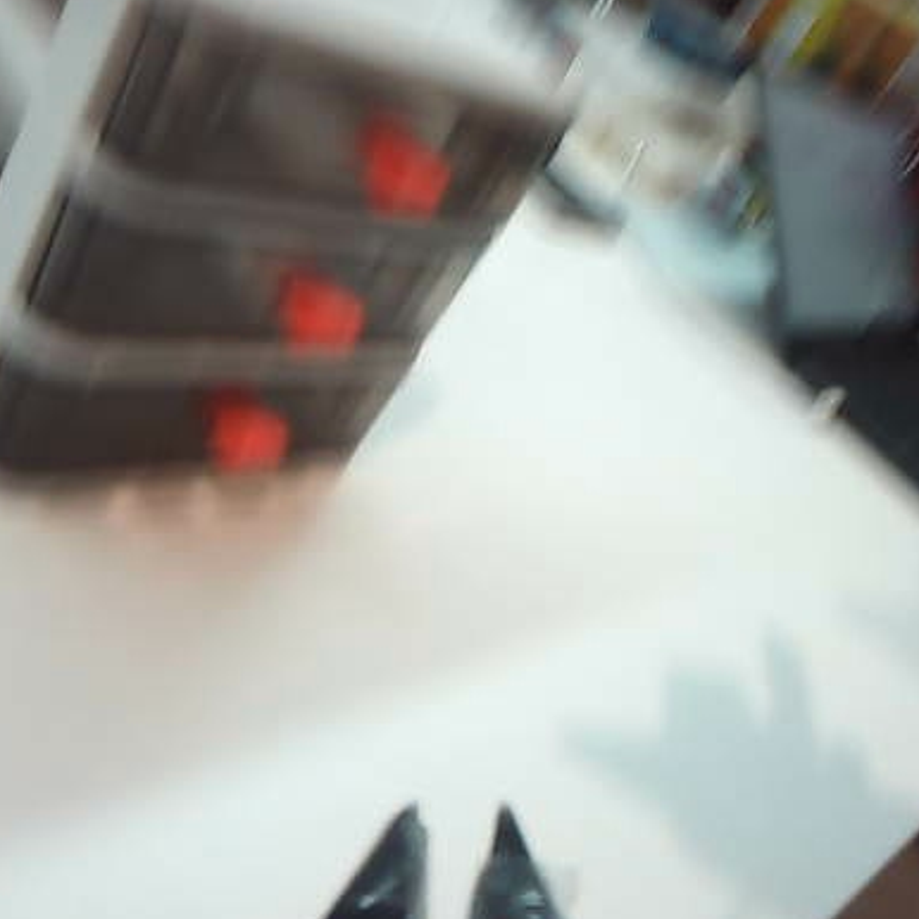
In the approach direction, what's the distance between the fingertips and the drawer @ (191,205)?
Approximately 17.6 centimeters

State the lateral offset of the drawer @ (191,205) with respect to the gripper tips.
7.8 centimeters left

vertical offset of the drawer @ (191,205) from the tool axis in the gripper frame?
0.2 centimeters up

